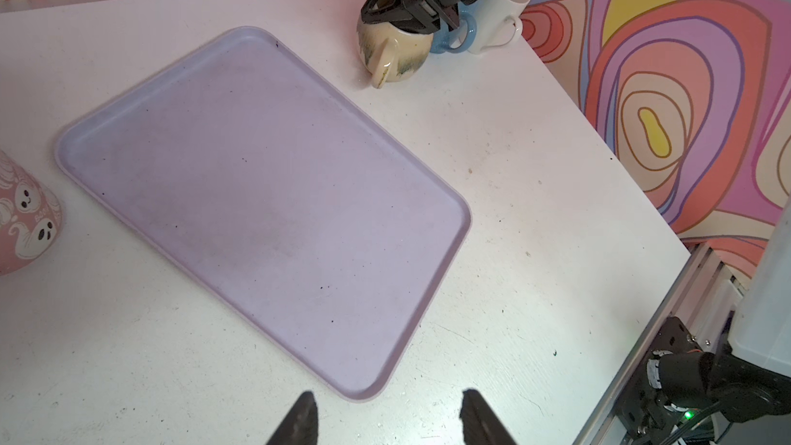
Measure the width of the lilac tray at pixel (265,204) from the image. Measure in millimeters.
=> I'd put it at 271 millimeters.
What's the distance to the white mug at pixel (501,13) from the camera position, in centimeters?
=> 48.7 centimeters, roughly.
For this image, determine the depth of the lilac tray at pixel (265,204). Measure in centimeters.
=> About 35.1 centimeters from the camera.
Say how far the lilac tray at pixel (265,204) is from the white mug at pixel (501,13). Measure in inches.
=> Roughly 17.0 inches in a straight line.
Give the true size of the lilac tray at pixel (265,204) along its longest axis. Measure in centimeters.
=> Estimated 38.3 centimeters.
